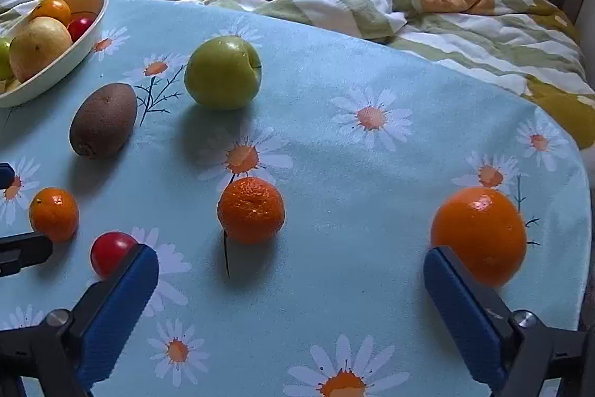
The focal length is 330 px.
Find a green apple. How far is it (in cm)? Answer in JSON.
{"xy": [224, 71], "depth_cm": 20.6}
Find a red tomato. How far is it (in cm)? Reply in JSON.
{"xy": [109, 249], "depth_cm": 15.6}
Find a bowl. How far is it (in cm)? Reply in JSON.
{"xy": [88, 1], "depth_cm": 32.6}
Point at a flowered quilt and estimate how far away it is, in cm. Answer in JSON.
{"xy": [528, 35], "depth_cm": 58.9}
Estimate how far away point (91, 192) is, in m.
0.20
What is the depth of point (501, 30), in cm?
60.6
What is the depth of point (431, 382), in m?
0.13
